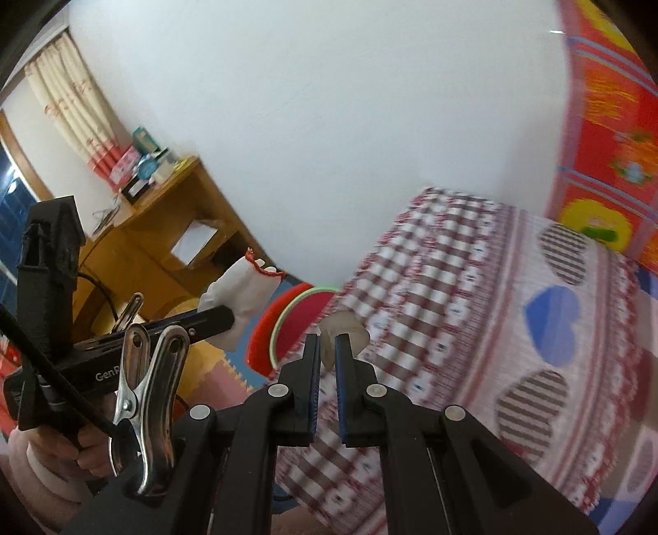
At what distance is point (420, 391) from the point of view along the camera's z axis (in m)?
0.182

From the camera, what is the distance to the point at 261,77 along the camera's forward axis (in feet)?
1.062

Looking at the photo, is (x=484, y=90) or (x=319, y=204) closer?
(x=484, y=90)

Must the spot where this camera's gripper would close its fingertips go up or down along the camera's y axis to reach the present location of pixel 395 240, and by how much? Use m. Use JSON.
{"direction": "up", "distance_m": 0.077}

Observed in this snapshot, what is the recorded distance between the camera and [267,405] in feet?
0.229

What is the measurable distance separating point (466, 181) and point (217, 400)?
51.49 inches

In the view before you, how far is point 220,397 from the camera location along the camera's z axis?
106.8cm

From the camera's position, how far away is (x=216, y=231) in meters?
1.056

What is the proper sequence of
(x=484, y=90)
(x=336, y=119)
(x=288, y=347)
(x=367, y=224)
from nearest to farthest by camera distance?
(x=484, y=90) < (x=336, y=119) < (x=367, y=224) < (x=288, y=347)

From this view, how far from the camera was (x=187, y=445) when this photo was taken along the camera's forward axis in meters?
0.050

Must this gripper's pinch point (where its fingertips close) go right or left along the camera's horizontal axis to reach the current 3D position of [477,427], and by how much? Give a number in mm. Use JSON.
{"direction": "right", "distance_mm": 43}

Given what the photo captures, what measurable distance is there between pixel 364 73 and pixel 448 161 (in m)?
0.155

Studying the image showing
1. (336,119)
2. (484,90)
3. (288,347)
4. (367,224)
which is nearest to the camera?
(484,90)

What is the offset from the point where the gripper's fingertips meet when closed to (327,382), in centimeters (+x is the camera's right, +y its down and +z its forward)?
(-0.3, 5.9, 8.3)

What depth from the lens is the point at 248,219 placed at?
959mm

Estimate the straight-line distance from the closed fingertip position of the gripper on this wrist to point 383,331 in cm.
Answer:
10.7

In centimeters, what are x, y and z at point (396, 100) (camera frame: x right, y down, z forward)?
(8.1, -21.3, 24.7)

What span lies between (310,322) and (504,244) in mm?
559

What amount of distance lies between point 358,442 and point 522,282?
228mm

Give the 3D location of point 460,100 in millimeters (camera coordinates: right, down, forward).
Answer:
(140, -188, 196)

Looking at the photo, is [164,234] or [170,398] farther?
[164,234]

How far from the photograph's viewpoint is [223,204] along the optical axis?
0.940 m

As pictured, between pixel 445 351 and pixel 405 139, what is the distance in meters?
0.261

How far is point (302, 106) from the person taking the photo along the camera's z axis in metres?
0.342

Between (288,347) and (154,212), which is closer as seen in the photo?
(288,347)

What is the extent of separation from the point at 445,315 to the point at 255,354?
0.518 m

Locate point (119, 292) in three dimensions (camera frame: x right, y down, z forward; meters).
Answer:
(-1.362, 0.109, 1.228)
